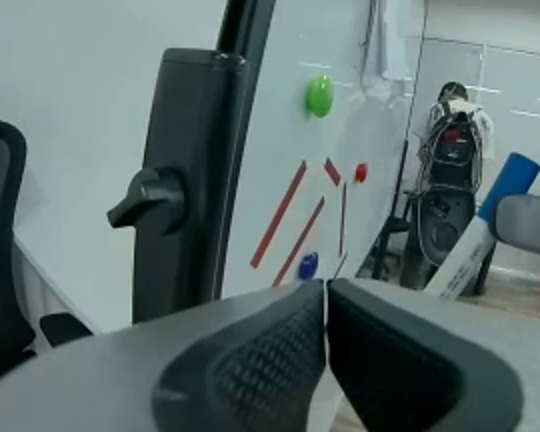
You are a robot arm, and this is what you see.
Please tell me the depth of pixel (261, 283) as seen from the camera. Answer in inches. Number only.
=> 8.2
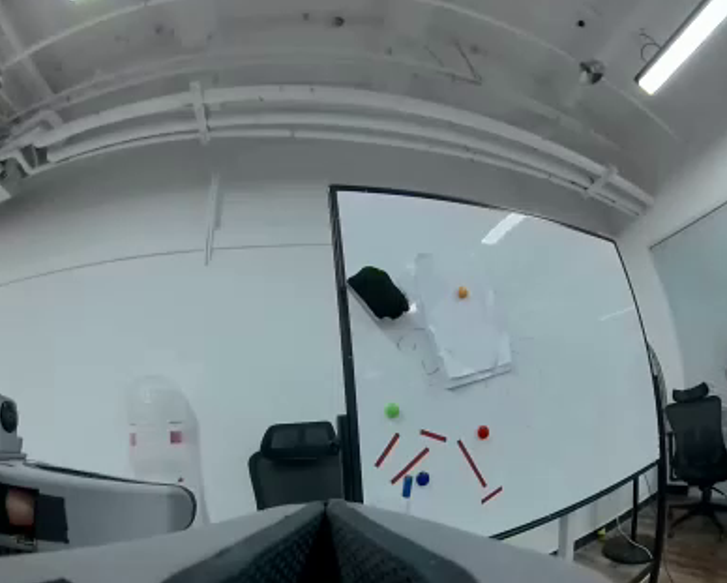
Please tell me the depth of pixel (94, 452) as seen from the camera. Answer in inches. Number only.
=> 36.6
